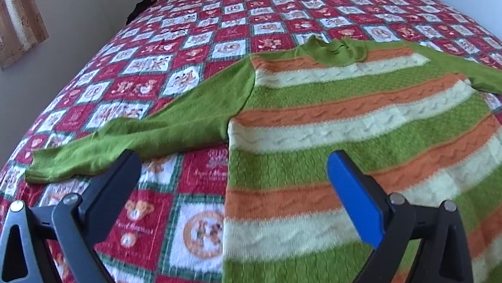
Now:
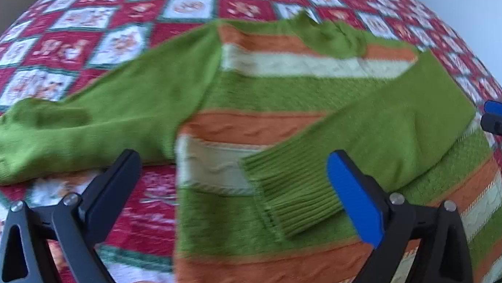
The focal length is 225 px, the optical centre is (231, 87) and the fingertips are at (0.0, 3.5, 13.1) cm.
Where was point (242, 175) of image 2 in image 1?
[269, 143]
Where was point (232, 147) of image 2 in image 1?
[262, 128]
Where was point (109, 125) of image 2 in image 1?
[184, 124]
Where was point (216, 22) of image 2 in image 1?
[249, 56]
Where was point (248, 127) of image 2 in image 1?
[273, 117]
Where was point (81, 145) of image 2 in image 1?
[166, 137]
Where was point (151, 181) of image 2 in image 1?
[214, 153]
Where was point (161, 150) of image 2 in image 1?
[218, 133]
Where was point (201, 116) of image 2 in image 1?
[242, 113]
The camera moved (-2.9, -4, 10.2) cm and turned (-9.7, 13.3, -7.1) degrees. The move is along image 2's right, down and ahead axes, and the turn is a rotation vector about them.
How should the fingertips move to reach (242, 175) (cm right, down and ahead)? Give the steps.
In image 1: (269, 143)
Lens distortion: small
Without the rotation = (269, 143) rotated by (9.7, -13.3, 7.1) degrees = (211, 104)
Shift in y = 104 - 175 = -71 px
Pixels from centre = 104 - 87 = 17 px
Depth = (focal length · move down - pixels from centre · move ahead) / shift = (225 · (-4) - 17 · 10.2) / (-71) = (-900 - 173.4) / (-71) = -1073.4 / (-71) = 15.1 cm
Right of the camera ≈ 0.8 cm
Down from the camera ≈ 6.3 cm
From the fingertips = (right, down, depth) - fingertips = (0.8, 6.3, 15.1) - (0.0, 3.5, 13.1) = (0.8, 2.8, 2.0) cm
Is that point where the fingertips would close? no
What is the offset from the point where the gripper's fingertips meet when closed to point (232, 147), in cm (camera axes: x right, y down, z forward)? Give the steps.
In image 1: (262, 128)
Lens distortion: small
Without the rotation = (262, 128) rotated by (9.7, -13.3, 7.1) degrees = (207, 90)
Shift in y = 90 - 147 = -57 px
Pixels from centre = 90 - 87 = 3 px
Depth = (focal length · move down - pixels from centre · move ahead) / shift = (225 · (-4) - 3 · 10.2) / (-57) = (-900 - 30.6) / (-57) = -930.6 / (-57) = 16.3 cm
Right of the camera ≈ 0.0 cm
Down from the camera ≈ 4.5 cm
From the fingertips = (right, down, depth) - fingertips = (0.0, 4.5, 16.3) - (0.0, 3.5, 13.1) = (0.0, 1.0, 3.2) cm
Is that point where the fingertips would close? no
